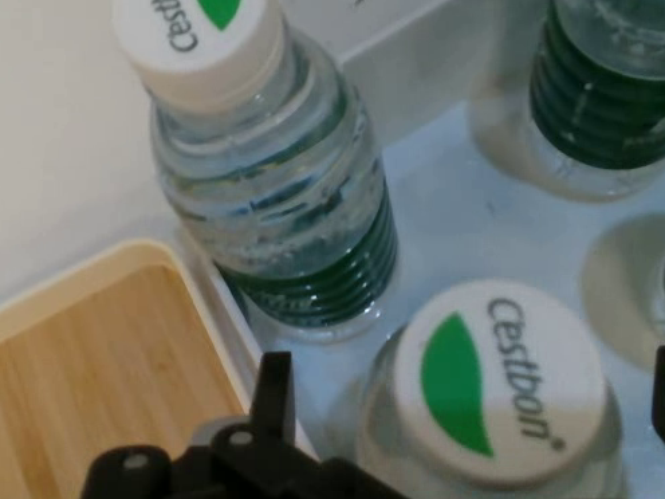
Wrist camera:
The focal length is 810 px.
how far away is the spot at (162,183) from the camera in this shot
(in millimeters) approx. 208 millimeters
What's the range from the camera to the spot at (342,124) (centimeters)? approx. 19 centimeters
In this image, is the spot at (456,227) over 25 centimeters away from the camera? yes
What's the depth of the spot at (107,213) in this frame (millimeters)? approx. 355 millimeters
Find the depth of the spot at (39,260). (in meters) approx. 0.35 meters
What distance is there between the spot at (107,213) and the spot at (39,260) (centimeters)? approx. 4 centimeters
